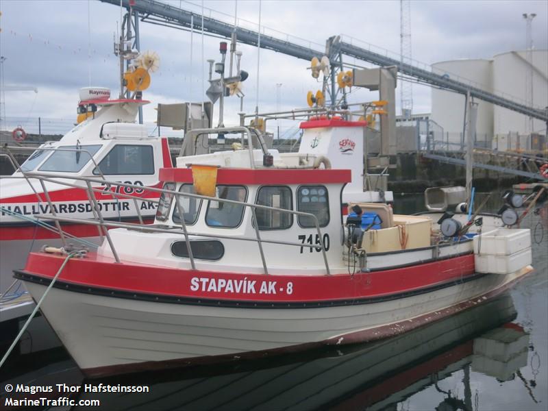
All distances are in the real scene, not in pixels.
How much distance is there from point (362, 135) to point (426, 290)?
5.78 m

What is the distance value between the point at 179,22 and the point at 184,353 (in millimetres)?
21034

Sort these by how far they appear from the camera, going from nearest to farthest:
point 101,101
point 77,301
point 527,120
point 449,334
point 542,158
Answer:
point 77,301, point 449,334, point 101,101, point 542,158, point 527,120

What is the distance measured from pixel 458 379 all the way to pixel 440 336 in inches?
56.2

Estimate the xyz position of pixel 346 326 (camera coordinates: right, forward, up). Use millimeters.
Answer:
(982, 7547, -1627)

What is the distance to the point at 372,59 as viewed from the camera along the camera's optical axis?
111 ft

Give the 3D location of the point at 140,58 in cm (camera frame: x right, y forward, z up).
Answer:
(-271, 1134, 297)

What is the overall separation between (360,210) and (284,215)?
4.27ft

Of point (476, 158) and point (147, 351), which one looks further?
point (476, 158)

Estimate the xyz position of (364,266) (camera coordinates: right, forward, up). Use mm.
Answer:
(1215, 7562, -827)

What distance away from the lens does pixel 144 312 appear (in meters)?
6.09

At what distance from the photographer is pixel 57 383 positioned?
22.5 feet

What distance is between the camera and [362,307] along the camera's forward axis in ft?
25.0

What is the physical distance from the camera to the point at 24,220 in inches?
345

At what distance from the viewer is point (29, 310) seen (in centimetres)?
759

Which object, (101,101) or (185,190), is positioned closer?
(185,190)

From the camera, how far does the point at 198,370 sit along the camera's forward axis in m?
6.86

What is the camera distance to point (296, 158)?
837cm

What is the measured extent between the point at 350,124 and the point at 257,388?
798cm

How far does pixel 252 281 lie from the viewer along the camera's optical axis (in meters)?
6.52

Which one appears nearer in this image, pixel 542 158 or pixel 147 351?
pixel 147 351

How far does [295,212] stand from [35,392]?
377 centimetres

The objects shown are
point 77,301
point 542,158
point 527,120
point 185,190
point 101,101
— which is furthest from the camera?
point 527,120
